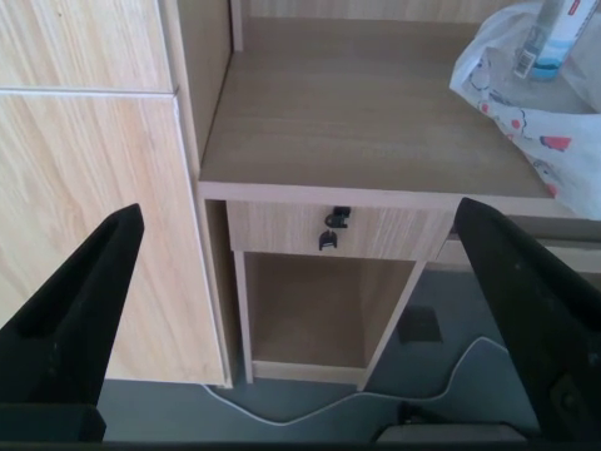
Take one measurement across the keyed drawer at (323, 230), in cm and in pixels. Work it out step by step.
True size ≈ 29.4 cm
Endpoints: (229, 226), (446, 236)
Size in pixels = √((446 − 229)² + (236 − 226)²) = 217 px
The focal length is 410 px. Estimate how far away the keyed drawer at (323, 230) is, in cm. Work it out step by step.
Depth = focal length × true size ÷ size in pixels = 410 × 29.4 ÷ 217 = 55.5 cm
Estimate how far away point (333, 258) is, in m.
1.120
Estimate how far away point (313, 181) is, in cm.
48.5
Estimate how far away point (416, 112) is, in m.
0.577
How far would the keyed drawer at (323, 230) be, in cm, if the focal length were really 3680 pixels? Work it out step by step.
Depth = focal length × true size ÷ size in pixels = 3680 × 29.4 ÷ 217 = 498.6 cm
